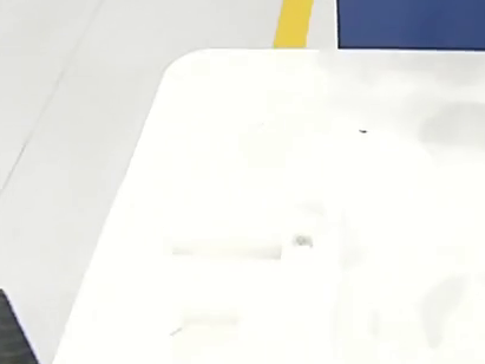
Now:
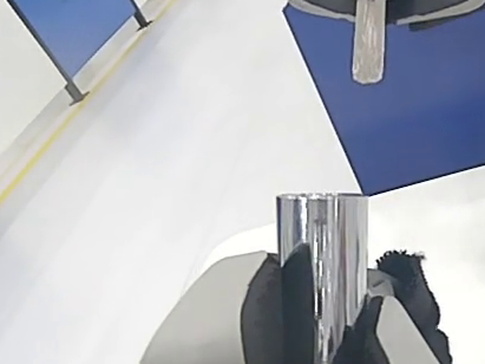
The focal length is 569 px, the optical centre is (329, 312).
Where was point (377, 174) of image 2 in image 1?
[359, 29]
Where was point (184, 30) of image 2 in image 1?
out of view
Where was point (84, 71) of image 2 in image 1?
out of view
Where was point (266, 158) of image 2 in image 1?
out of view
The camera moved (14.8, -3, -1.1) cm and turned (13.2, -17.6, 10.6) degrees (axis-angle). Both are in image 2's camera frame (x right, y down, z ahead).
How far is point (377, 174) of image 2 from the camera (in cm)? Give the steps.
Match in image 1: (359, 29)
Lens distortion: small
With the camera's turn undone = (359, 29) rotated by (-13.2, 17.6, -10.6) degrees = (492, 152)
Disparity in x = 492 − 377 = 115 px
Pixels from centre = 492 − 329 = 163 px
Depth = (focal length × move right − pixels from centre × move ahead) ÷ disparity = (569 × 14.8 − 163 × (-1.1)) ÷ 115 = (8421.2 − (-179.3)) ÷ 115 = 8600.5 ÷ 115 = 74.8 cm
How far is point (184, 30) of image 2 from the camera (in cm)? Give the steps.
Match in image 1: out of view, so can't triangulate
Estimated depth ≈ 443.0 cm
